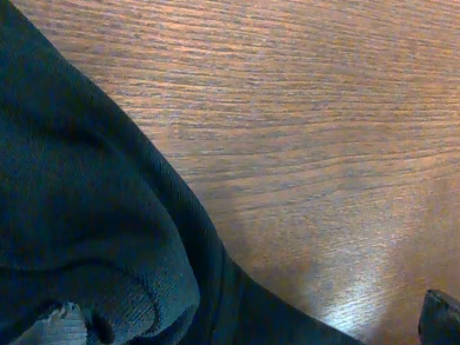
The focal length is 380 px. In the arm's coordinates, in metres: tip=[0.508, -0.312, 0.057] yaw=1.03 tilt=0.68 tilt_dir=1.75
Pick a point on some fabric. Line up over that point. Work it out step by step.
Fabric: pixel (40, 212)
Going straight down, the gripper lands at: (192, 273)
Offset right in the image ~ -0.044 m
Offset up in the image ~ 0.023 m
Image right, in the arm's axes = (cos(yaw), sin(yaw)) = (cos(1.03), sin(1.03)) = (0.515, 0.857)
Image up, in the arm's axes = (-sin(yaw), cos(yaw)) = (-0.857, 0.515)
Move = offset right * image right + offset up * image up = -0.044 * (0.515, 0.857) + 0.023 * (-0.857, 0.515) = (-0.042, -0.026) m
New position = tip + move = (0.508, -0.312) + (-0.042, -0.026) = (0.466, -0.338) m
Distance to move = sqrt((-0.042)**2 + (-0.026)**2) = 0.049 m
Lined up to begin with (within 0.02 m)? 0.049 >= 0.02, so no
